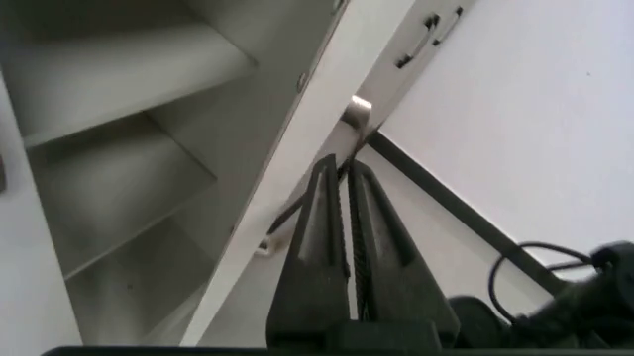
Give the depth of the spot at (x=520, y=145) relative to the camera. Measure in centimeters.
95

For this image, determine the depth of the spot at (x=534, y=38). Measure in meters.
0.82

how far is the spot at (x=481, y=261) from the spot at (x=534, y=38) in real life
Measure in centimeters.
72

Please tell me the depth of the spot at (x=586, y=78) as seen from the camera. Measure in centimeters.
80

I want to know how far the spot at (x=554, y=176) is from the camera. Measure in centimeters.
94

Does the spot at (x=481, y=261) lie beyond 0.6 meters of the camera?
Yep

